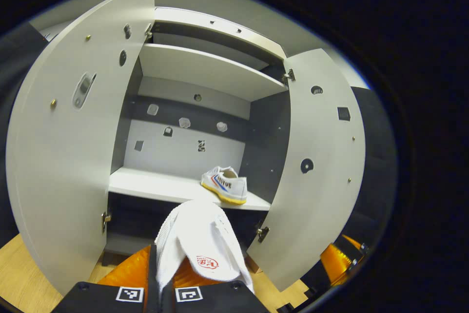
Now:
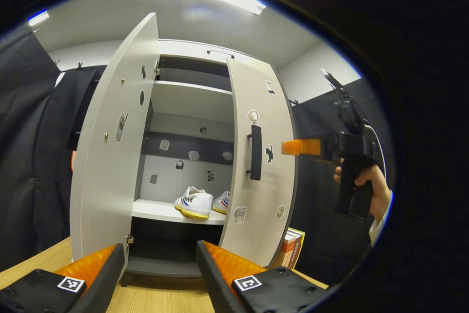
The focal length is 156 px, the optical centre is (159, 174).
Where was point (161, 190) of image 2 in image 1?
[147, 158]
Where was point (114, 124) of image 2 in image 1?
[71, 88]
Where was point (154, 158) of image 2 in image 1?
[141, 123]
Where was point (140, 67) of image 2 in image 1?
[122, 27]
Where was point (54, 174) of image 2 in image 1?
hidden
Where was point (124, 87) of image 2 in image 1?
[90, 45]
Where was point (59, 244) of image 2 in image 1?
hidden
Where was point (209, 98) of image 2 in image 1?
[208, 64]
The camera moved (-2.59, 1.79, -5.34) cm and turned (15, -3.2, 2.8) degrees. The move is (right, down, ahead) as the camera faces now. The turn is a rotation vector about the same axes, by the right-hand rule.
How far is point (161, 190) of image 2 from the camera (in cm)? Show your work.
In image 1: (147, 158)
Lens distortion: small
With the camera's turn undone = (147, 158) rotated by (-15, 3.2, -2.8) degrees = (156, 199)
Parallax in y = 199 − 190 = 9 px, too small to triangulate
Depth ≈ 72.0 cm
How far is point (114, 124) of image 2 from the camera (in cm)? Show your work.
In image 1: (71, 88)
Lens distortion: too large to triangulate
Depth ≈ 20.5 cm
